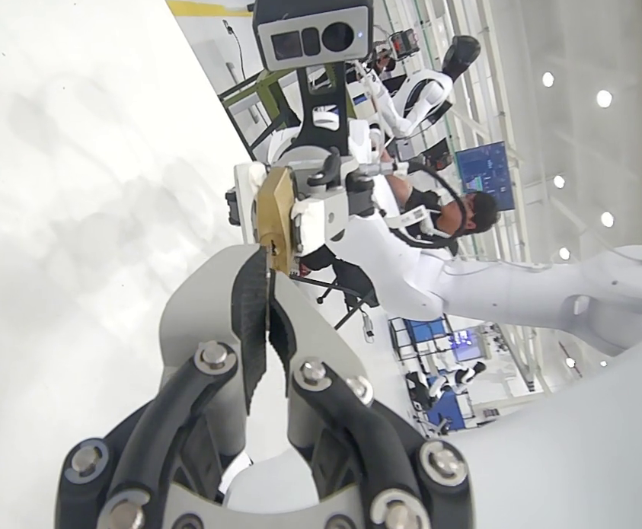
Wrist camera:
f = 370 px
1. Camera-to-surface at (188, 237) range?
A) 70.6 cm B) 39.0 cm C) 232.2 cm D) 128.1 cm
B)
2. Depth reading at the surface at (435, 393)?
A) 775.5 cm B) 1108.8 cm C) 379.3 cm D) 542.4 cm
D)
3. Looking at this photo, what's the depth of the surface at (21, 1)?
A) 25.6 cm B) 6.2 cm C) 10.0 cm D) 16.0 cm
A)
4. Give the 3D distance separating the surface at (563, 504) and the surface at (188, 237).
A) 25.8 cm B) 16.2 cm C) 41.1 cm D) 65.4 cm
C)
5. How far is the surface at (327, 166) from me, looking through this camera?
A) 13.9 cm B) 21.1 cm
B)
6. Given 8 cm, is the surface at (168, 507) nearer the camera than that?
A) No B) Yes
B)
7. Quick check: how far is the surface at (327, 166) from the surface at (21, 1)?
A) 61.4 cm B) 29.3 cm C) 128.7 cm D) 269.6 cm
B)
